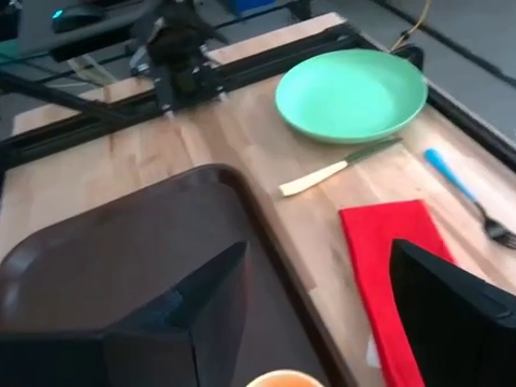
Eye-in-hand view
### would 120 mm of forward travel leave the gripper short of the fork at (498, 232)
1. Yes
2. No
1. Yes

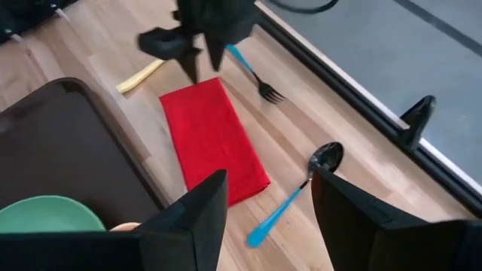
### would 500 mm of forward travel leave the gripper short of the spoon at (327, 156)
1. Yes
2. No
2. No

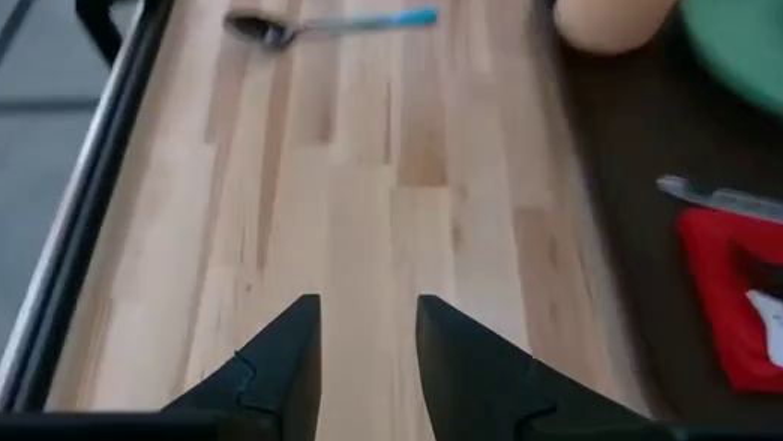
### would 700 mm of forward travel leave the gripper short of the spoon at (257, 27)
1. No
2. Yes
1. No

